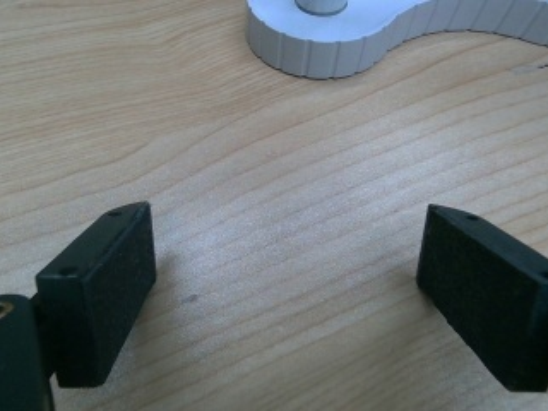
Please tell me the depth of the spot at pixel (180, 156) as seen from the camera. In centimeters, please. 12.3
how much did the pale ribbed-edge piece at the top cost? can't tell from a photo
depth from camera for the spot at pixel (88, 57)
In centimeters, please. 14.4
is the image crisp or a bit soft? It's a bit soft and grainy.
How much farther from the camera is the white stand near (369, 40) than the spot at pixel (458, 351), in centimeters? 3.6
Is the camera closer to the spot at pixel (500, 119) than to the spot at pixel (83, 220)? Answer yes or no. no
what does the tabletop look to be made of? wood, or a wood-look laminate
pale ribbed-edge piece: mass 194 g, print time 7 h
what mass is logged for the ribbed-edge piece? 194 g
